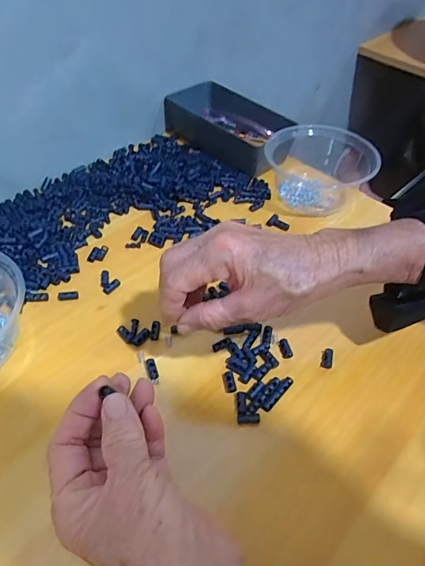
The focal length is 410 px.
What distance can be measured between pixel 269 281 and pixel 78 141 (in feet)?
1.274

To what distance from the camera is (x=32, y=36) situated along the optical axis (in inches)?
17.60

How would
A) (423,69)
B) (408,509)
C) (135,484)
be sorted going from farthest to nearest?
(423,69)
(408,509)
(135,484)

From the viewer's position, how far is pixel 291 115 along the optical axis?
1015 millimetres

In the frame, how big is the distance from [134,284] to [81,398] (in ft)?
0.668

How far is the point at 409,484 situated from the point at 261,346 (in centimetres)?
16.1

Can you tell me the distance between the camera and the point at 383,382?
0.360 metres

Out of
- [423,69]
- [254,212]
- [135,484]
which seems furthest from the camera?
[423,69]

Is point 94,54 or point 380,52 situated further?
point 380,52

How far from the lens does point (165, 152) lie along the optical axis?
0.592 metres

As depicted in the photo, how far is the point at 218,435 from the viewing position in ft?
1.049

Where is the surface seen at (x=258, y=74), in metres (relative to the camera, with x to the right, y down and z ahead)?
(0.097, -0.436, 0.901)

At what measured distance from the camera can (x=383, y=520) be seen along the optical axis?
0.915 ft

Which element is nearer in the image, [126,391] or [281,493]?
[126,391]

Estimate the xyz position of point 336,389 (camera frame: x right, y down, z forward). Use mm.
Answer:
(109, 94, 352)

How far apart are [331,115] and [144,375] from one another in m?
0.885

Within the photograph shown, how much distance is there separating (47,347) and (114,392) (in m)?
0.160

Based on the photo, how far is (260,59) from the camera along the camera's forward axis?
864 mm

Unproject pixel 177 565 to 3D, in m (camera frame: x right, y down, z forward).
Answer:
(-0.016, 0.125, 0.173)

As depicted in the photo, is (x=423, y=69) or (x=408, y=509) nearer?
(x=408, y=509)

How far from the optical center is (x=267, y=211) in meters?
0.518

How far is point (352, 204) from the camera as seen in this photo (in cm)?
53.4

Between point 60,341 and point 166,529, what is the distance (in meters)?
0.241
